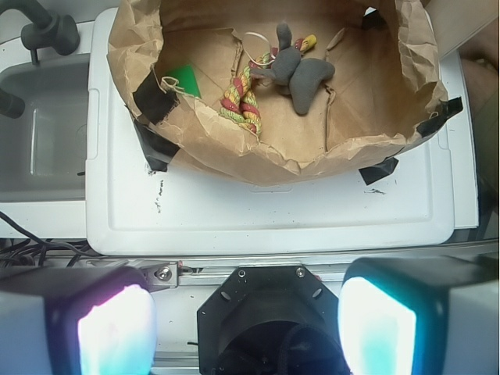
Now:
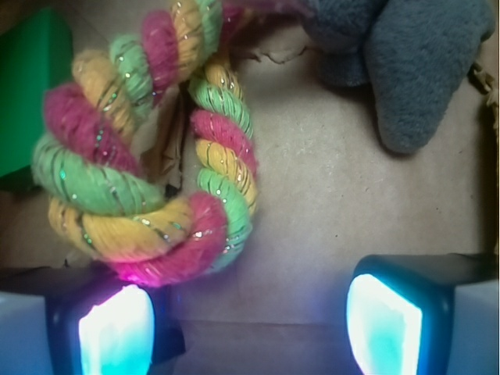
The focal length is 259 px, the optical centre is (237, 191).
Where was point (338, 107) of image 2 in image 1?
[283, 100]
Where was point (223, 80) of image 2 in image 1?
[250, 95]
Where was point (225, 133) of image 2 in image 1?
[252, 109]
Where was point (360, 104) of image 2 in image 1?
[290, 99]
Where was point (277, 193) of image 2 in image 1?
[265, 127]
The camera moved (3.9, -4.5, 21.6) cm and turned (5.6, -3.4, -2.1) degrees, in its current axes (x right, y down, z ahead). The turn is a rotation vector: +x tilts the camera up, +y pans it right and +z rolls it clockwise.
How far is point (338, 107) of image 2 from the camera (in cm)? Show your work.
Same point in image 1: (283, 100)
Lens distortion: small
Without the rotation = (283, 100) rotated by (-5.6, 3.4, 2.1) degrees = (300, 129)
Shift in x = 300 - 338 = -38 px
Pixels from centre = 300 - 237 = 63 px
Depth = (focal length * move right - pixels from centre * move ahead) / shift = (259 * 3.9 - 63 * 21.6) / (-38) = (1010.1 - 1360.8) / (-38) = -350.7 / (-38) = 9.2 cm
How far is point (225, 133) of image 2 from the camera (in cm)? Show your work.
Same point in image 1: (252, 109)
Lens distortion: small
Without the rotation = (252, 109) rotated by (-5.6, 3.4, 2.1) degrees = (269, 137)
Shift in x = 269 - 225 = 44 px
Pixels from centre = 269 - 237 = 32 px
Depth = (focal length * move right - pixels from centre * move ahead) / shift = (259 * 3.9 - 32 * 21.6) / 44 = (1010.1 - 691.2) / 44 = 318.9 / 44 = 7.2 cm
